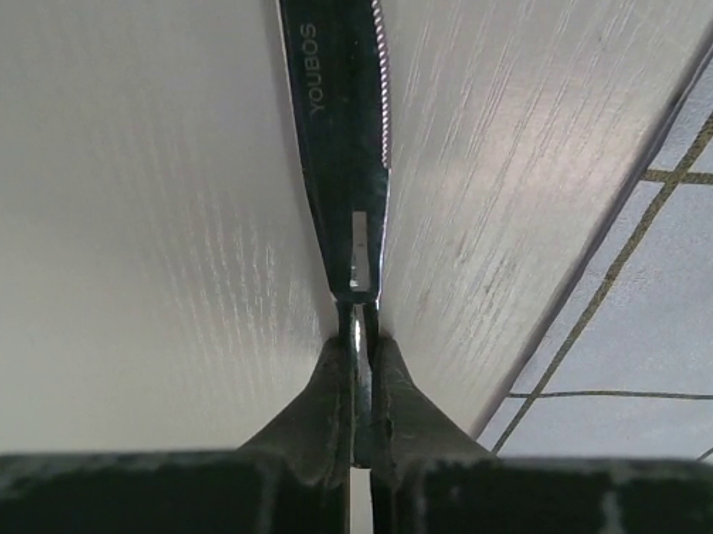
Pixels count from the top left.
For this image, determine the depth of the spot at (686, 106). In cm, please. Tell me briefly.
Looks like 9.4 cm.
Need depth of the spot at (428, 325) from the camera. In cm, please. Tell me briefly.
Roughly 14.1 cm from the viewpoint.
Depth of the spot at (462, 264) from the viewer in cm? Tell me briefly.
Roughly 12.4 cm from the viewpoint.
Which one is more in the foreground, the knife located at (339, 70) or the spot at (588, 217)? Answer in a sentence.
That's the knife located at (339, 70).
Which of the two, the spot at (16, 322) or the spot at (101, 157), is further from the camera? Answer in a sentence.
The spot at (16, 322) is the more distant one.
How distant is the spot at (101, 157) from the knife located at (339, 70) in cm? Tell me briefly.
Around 4.9 cm.
